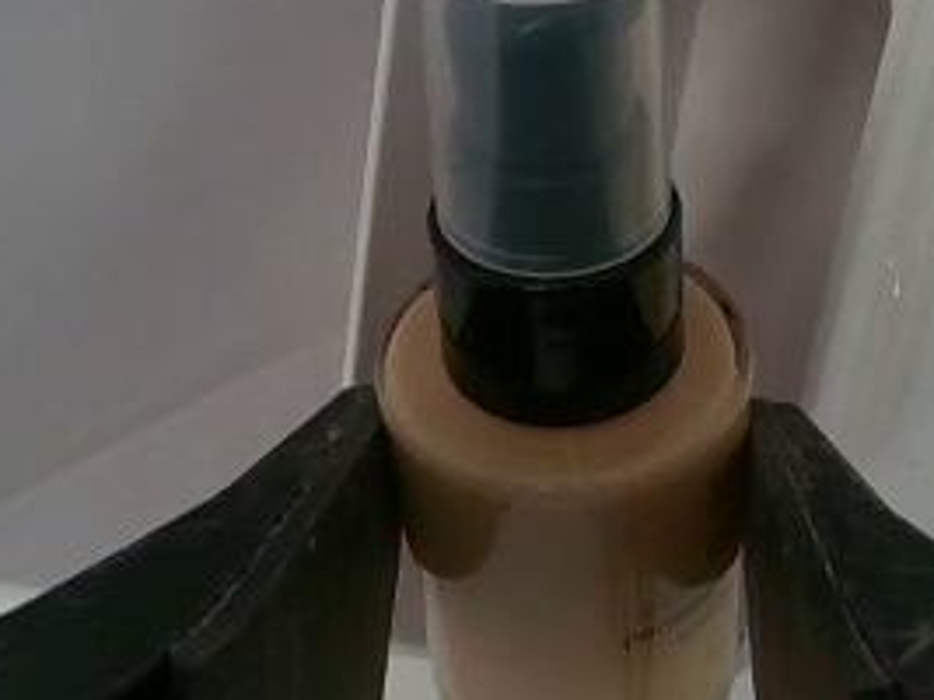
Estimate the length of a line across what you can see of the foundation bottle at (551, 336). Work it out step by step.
True size ≈ 3.3 cm
Edges: (382, 369), (725, 304)
Apparent size = √((725 − 382)² + (369 − 304)²) = 349 px
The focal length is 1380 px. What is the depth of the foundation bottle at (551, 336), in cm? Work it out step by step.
Distance = focal length × true size ÷ apparent size = 1380 × 3.3 ÷ 349 = 13.0 cm
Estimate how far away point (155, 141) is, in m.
0.183
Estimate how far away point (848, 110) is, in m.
0.214
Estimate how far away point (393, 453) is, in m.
0.130
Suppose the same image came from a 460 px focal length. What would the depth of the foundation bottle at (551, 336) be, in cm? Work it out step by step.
Distance = focal length × true size ÷ apparent size = 460 × 3.3 ÷ 349 = 4.3 cm
